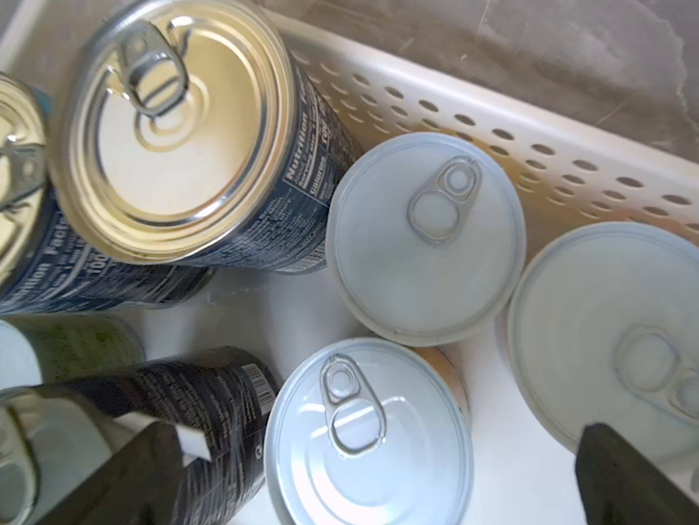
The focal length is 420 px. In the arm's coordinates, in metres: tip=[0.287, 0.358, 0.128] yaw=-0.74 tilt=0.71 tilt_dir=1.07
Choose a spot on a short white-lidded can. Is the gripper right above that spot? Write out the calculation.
Short white-lidded can: at (368, 452)
Spot straight below the gripper: (406, 394)
Offset right in the picture ≈ -0.014 m
Offset up in the picture ≈ -0.018 m
Picture right, in the arm's axes = (cos(yaw), sin(yaw)) = (cos(-0.74), sin(-0.74)) = (0.738, -0.674)
Picture up, in the arm's axes = (-sin(yaw), cos(yaw)) = (0.674, 0.738)
Move = offset right * picture right + offset up * picture up = -0.014 * (0.738, -0.674) + (-0.018) * (0.674, 0.738) = (-0.022, -0.004) m
New position = tip + move = (0.287, 0.358) + (-0.022, -0.004) = (0.265, 0.354) m
Distance to move = sqrt((-0.022)^2 + (-0.004)^2) = 0.022 m
Lined up (within 0.02 m)? 0.022 >= 0.02, so no
